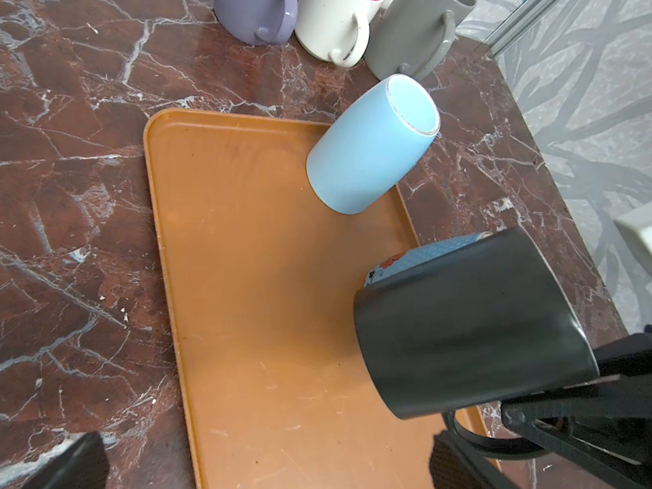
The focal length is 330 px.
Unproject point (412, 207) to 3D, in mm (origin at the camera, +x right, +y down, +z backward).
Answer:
(100, -40, -429)

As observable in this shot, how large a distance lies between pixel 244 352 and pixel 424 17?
40.7 centimetres

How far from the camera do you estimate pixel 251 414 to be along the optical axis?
0.23 meters

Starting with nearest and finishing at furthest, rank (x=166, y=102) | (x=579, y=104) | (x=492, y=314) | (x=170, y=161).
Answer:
(x=492, y=314) → (x=170, y=161) → (x=166, y=102) → (x=579, y=104)

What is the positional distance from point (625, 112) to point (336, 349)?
0.67m

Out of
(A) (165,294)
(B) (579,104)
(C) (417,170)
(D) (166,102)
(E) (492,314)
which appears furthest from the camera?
(B) (579,104)

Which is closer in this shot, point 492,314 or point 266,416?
point 492,314

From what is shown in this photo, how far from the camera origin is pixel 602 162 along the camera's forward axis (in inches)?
27.08

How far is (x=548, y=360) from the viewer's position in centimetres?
17.5

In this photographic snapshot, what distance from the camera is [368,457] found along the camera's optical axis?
0.27 m

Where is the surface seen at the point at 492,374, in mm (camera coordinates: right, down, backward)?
(82, 62, -184)

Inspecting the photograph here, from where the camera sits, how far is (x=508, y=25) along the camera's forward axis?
764mm

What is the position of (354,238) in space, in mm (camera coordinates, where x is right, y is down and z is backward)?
(26, -5, -351)

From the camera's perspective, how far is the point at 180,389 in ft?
0.70

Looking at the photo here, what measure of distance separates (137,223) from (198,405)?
0.13 meters

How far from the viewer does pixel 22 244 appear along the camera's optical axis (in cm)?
19.0

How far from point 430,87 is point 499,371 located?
0.48m

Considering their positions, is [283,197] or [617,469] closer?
[617,469]

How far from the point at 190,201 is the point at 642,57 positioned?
75.9cm

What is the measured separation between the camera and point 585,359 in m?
0.17

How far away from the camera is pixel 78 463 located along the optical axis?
7.0 centimetres

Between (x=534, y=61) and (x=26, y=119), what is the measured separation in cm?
86.1

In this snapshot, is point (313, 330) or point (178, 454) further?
point (313, 330)
